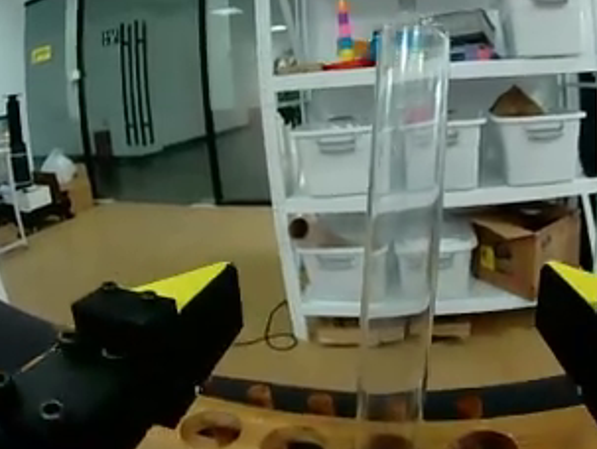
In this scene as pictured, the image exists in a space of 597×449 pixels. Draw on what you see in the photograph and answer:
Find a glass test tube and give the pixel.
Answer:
(395,197)

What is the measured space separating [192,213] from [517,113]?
2.736m

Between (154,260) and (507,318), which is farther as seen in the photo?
(154,260)

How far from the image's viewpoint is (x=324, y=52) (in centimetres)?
169.4

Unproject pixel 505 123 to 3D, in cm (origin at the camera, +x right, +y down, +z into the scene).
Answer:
(62.5, -29.6, 112.6)

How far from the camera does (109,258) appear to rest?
8.545 ft

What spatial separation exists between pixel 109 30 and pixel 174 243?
225.5cm

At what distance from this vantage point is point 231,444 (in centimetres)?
13.1

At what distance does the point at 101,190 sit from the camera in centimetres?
403.9

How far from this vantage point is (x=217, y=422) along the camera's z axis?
143 millimetres

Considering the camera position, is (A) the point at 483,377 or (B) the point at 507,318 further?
(B) the point at 507,318

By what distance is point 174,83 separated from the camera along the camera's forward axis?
3430mm

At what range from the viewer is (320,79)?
4.196 ft

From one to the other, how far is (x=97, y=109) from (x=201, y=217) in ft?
5.504

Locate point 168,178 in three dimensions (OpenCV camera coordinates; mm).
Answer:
(-1214, -370, 3738)

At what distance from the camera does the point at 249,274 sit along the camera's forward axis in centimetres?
228.2

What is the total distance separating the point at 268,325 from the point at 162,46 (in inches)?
107.51

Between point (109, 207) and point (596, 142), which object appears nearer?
point (596, 142)
